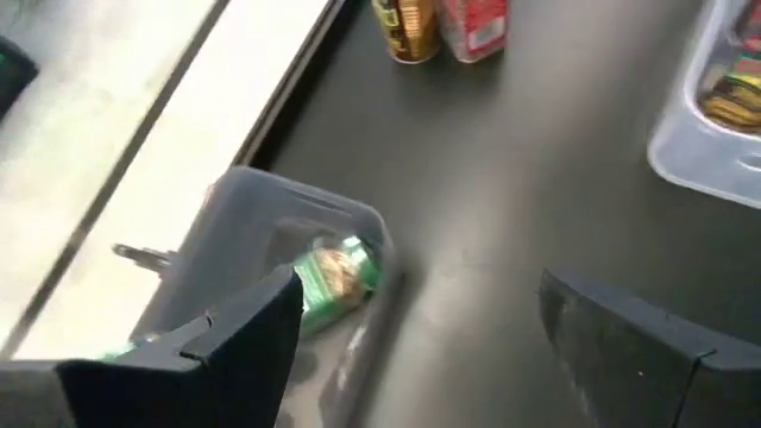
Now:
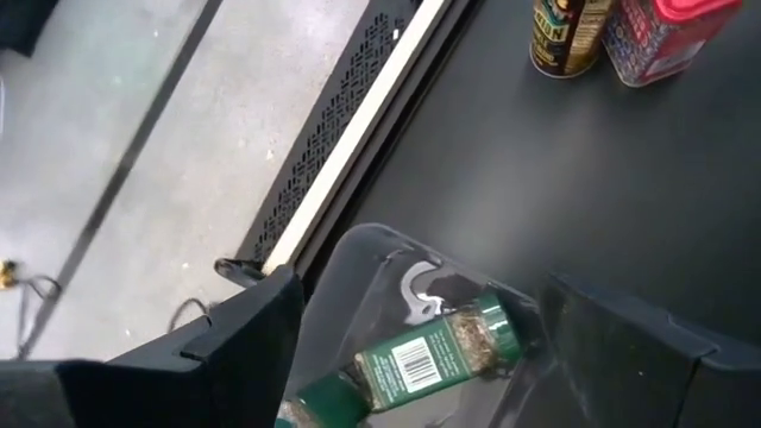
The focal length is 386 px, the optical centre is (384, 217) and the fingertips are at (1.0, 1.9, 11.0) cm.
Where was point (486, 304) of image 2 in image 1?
[345, 235]
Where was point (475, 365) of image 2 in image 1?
[335, 291]
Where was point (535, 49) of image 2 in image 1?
[388, 42]
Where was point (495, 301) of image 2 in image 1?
[352, 232]
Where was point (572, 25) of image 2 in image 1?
[397, 9]
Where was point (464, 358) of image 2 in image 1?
[326, 285]
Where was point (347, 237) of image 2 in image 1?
[225, 177]
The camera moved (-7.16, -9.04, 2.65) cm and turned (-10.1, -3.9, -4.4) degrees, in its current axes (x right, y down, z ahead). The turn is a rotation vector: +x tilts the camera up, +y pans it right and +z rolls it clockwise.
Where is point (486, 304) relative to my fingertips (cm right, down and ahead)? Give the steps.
Match in image 1: (345, 235)
Lens distortion: small
With the camera's turn undone = (345, 235) rotated by (10.1, 3.9, 4.4) degrees = (373, 165)
Parallax in y = 165 - 304 = -139 px
Pixels from centre = 165 - 217 = -52 px
Depth = (focal length * move down - pixels from centre * move ahead) / parallax = (386 * (-9.04) - (-52) * 2.65) / (-139) = (-3489.44 - (-137.8)) / (-139) = -3351.64 / (-139) = 24.1 cm
Right of the camera = (x - centre x) * depth / focal length = (486 - 384) * 24.1 / 386 = 6.4 cm
Down from the camera = (y - centre y) * depth / focal length = (304 - 217) * 24.1 / 386 = 5.4 cm
From the fingertips = (right, down, depth) - fingertips = (6.4, 5.4, 24.1) - (1.0, 1.9, 11.0) = (5.4, 3.5, 13.1) cm
Between the fingers? no
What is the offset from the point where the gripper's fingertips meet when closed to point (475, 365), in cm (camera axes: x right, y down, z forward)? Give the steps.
Match in image 1: (335, 291)
Lens distortion: small
With the camera's turn undone = (335, 291) rotated by (10.1, 3.9, 4.4) degrees = (359, 219)
Parallax in y = 219 - 365 = -146 px
Pixels from centre = 219 - 217 = 2 px
Depth = (focal length * move down - pixels from centre * move ahead) / parallax = (386 * (-9.04) - 2 * 2.65) / (-146) = (-3489.44 - 5.3) / (-146) = -3494.74 / (-146) = 23.9 cm
Right of the camera = (x - centre x) * depth / focal length = (475 - 384) * 23.9 / 386 = 5.6 cm
Down from the camera = (y - centre y) * depth / focal length = (365 - 217) * 23.9 / 386 = 9.2 cm
From the fingertips = (right, down, depth) - fingertips = (5.6, 9.2, 23.9) - (1.0, 1.9, 11.0) = (4.6, 7.3, 12.9) cm
Between the fingers? no
